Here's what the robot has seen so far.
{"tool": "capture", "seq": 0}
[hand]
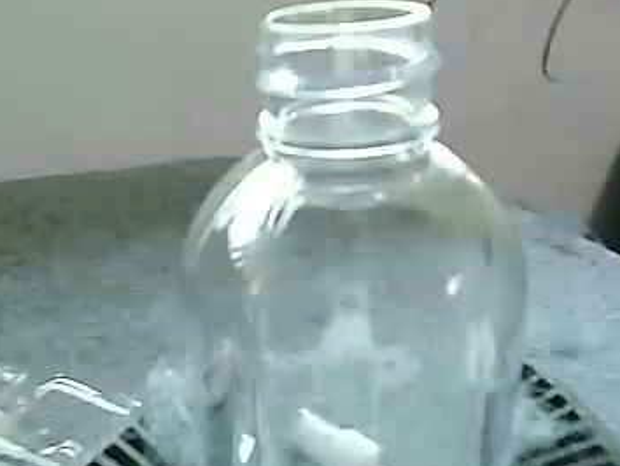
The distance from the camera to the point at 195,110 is 0.59 m.
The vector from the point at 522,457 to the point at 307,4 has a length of 0.56 m.
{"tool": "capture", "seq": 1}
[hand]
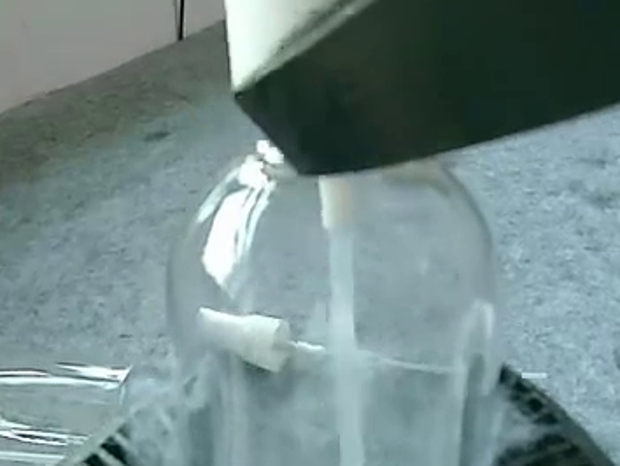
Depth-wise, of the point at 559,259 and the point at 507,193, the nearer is the point at 559,259.
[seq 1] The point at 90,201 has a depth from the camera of 0.45 m.
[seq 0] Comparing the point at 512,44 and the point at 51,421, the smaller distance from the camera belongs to the point at 51,421.
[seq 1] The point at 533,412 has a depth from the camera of 0.11 m.
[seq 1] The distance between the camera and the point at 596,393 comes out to 0.30 m.
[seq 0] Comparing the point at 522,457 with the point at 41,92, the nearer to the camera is the point at 522,457.
